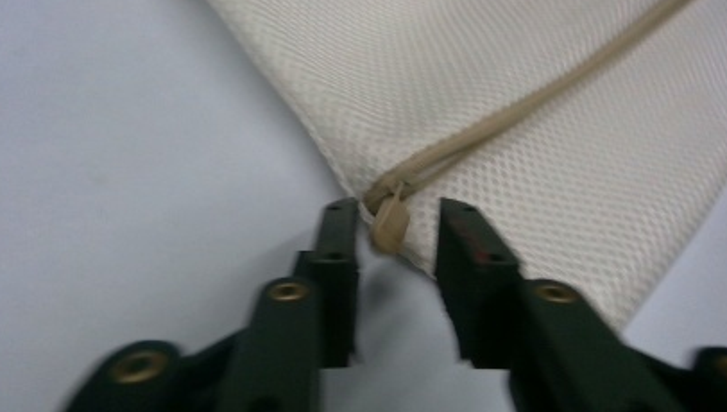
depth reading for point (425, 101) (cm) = 16
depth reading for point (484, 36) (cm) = 19
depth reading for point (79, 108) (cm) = 14
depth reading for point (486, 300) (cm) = 7
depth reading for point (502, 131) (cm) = 16
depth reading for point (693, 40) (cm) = 22
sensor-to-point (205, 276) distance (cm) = 13
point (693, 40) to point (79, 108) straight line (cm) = 31
